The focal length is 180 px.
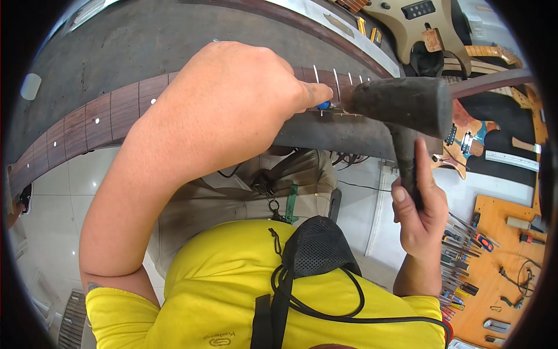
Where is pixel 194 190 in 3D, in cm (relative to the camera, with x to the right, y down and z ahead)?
(-18.8, 1.4, 36.5)

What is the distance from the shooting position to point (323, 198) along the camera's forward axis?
527 millimetres

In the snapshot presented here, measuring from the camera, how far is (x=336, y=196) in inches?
39.48

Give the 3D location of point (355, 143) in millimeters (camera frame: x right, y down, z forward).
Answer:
(132, -69, 285)

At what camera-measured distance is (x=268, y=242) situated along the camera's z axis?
0.985 feet

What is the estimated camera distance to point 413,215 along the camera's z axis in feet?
0.526

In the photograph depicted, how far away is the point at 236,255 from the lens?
0.266 m

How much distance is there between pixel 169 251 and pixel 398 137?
428 mm

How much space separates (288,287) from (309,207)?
0.321 m

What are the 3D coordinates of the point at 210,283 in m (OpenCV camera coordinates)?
(-0.094, 0.135, 0.203)

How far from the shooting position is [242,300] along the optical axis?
178 mm

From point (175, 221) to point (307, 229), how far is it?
263 millimetres

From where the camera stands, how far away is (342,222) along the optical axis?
3.415ft

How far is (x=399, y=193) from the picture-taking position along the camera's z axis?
0.552ft

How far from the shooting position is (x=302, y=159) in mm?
563

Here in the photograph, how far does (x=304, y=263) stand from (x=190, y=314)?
6.40 inches
